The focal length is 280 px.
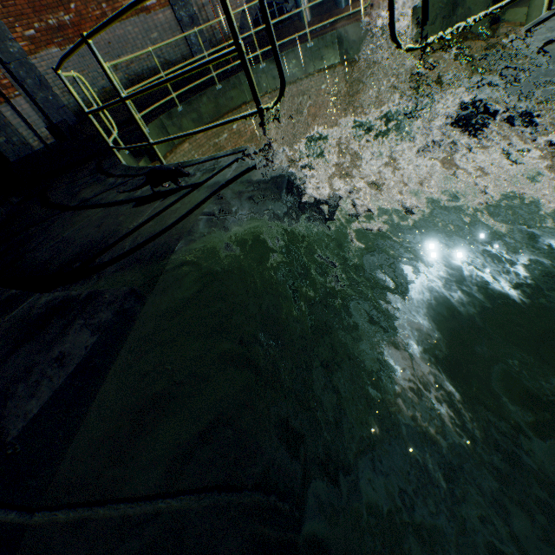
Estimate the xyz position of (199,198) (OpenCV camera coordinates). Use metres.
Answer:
(-0.61, -0.62, 2.15)

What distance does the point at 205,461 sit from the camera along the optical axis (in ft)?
2.71

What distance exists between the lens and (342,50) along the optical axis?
7.70 meters

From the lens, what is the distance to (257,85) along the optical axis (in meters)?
8.27

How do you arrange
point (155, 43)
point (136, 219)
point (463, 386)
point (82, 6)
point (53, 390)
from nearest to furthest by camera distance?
point (463, 386), point (53, 390), point (136, 219), point (82, 6), point (155, 43)

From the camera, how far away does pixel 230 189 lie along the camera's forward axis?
2119mm

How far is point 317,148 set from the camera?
32.8ft

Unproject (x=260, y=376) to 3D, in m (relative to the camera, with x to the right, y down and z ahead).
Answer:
(-0.06, 0.35, 0.98)

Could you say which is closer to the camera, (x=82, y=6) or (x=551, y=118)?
(x=551, y=118)

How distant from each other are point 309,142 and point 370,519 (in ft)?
35.0

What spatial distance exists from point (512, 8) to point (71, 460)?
8.41m

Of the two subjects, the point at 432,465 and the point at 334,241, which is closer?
the point at 432,465

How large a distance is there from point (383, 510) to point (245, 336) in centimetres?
68

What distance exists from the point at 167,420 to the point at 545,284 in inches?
56.1

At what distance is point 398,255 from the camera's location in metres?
1.33

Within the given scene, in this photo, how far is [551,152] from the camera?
144cm

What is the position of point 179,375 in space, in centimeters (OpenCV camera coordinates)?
(-38, 38, 107)

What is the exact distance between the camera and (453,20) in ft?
19.3

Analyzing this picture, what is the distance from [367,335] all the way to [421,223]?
0.73 meters

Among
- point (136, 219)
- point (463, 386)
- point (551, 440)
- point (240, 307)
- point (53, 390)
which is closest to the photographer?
point (551, 440)

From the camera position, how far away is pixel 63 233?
2666mm

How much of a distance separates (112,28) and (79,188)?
27.0 feet
